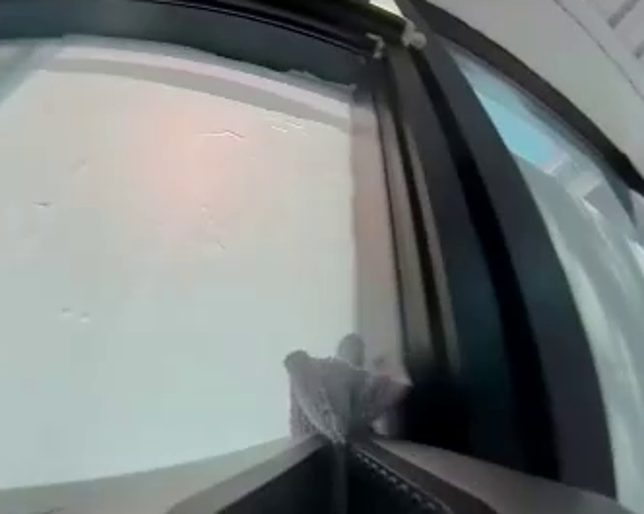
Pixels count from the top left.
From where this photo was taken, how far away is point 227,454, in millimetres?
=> 137 millimetres from the camera.
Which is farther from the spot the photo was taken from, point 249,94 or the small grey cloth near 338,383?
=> The farther one is point 249,94.
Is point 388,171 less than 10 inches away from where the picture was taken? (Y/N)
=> Y
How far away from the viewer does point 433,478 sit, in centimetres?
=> It's 6.4 centimetres away.
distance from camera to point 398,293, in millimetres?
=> Close to 156 millimetres.
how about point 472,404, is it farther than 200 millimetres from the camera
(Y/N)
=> N
